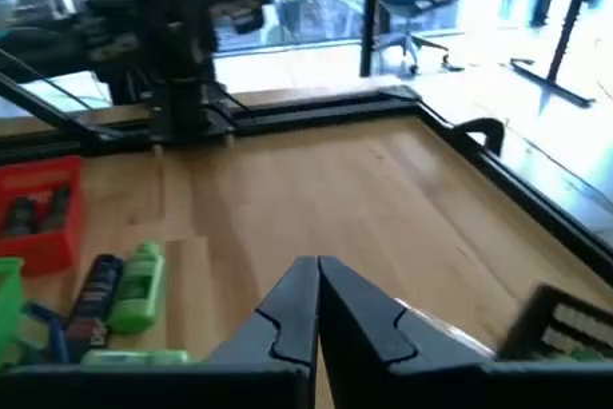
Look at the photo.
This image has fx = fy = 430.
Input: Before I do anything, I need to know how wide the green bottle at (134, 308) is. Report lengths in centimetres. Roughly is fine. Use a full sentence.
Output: Measured across, the green bottle at (134, 308) comes to 4 centimetres.
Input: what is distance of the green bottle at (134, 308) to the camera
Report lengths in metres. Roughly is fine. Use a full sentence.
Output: The green bottle at (134, 308) is at a depth of 0.37 metres.
